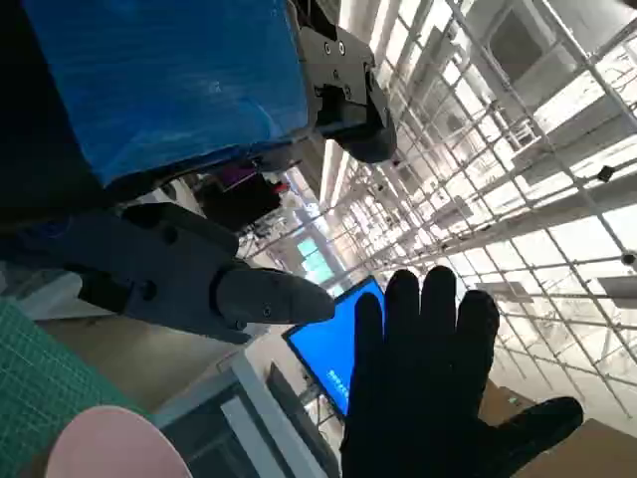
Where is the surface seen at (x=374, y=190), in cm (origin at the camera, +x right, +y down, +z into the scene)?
(84.8, -74.9, 576.5)

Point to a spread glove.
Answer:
[428,387]

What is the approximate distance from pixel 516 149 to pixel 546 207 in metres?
0.586

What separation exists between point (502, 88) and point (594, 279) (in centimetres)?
190.4

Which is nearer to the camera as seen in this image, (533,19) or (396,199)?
(533,19)

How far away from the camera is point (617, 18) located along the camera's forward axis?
7.024 feet

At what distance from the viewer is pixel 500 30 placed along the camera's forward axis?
2878 mm

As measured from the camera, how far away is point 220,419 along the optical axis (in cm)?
110.7

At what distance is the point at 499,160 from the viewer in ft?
12.065

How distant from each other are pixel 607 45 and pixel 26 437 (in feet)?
9.864

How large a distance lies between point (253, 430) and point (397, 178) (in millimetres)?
5209

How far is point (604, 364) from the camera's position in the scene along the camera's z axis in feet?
12.646

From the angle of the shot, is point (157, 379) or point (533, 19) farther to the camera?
point (533, 19)

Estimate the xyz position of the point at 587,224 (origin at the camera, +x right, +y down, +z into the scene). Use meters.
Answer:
(2.258, -0.142, 3.227)

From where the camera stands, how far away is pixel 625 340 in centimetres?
348.6

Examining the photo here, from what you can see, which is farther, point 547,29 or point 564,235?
point 564,235

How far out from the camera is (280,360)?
130.3cm

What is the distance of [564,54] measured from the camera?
2.529 metres
